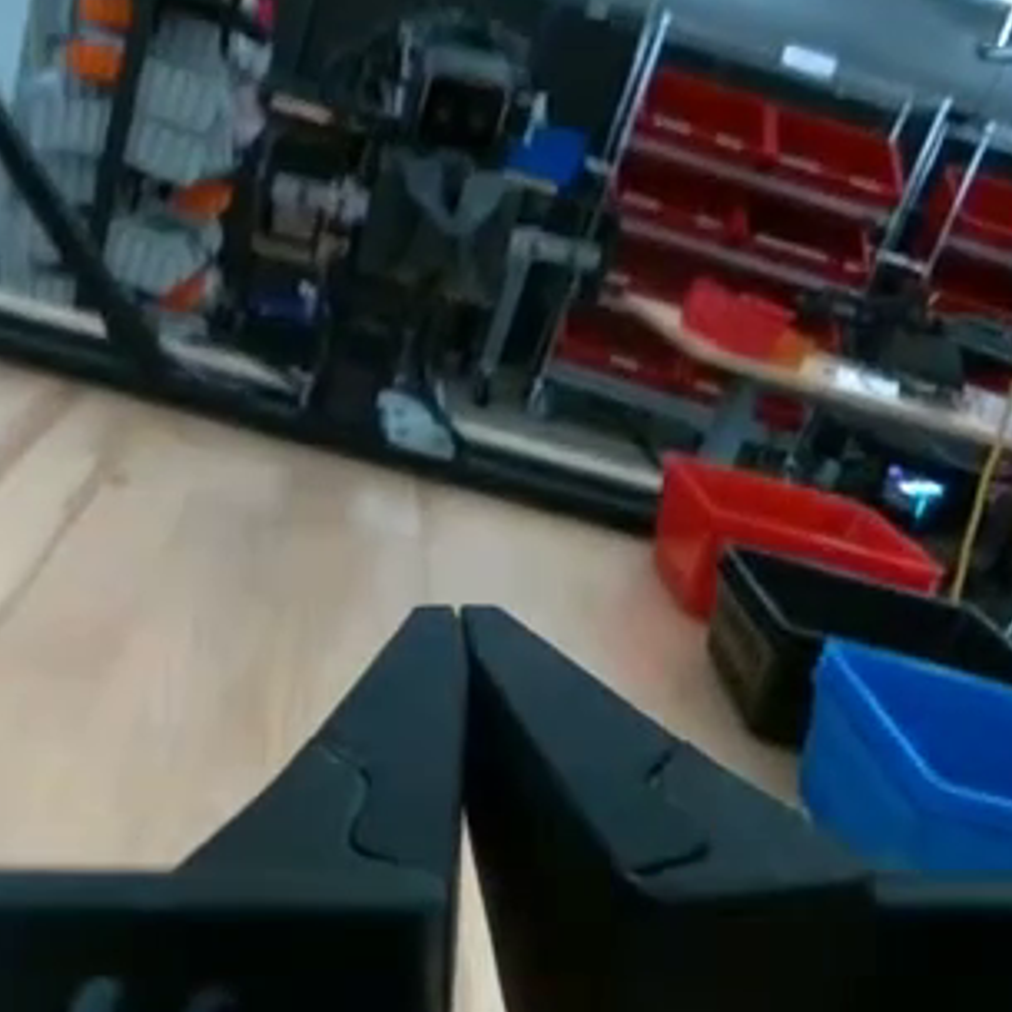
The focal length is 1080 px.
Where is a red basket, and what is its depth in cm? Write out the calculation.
Position in the image: (834, 157)
Opposite edges: (776, 143), (902, 174)
Apparent size = √((902 - 776)² + (174 - 143)²) = 130 px
Actual size ≈ 47.7 cm
Depth = focal length · actual size / apparent size = 1080 · 47.7 / 130 = 396.3 cm
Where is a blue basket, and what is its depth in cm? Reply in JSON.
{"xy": [960, 807], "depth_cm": 36.8}
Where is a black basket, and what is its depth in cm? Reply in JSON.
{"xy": [761, 605], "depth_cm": 52.5}
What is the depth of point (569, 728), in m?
0.076
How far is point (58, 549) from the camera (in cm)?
48.6
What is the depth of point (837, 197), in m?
3.974
